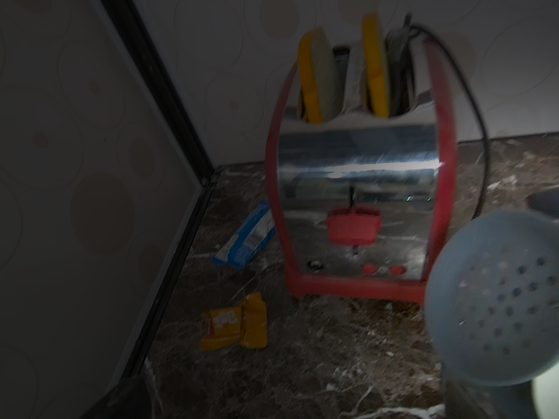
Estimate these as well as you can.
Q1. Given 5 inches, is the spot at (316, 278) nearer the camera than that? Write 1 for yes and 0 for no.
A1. 0

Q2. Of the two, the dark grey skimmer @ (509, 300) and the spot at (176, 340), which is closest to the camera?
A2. The dark grey skimmer @ (509, 300).

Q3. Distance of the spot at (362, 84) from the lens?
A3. 11.3 inches.

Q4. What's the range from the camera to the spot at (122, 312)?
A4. 17.3 inches.

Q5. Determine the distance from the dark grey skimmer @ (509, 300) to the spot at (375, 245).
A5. 5.1 inches.

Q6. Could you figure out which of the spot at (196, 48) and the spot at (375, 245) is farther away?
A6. The spot at (196, 48).

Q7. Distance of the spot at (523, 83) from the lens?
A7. 17.7 inches.

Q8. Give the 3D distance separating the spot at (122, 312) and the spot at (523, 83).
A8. 26.4 inches.

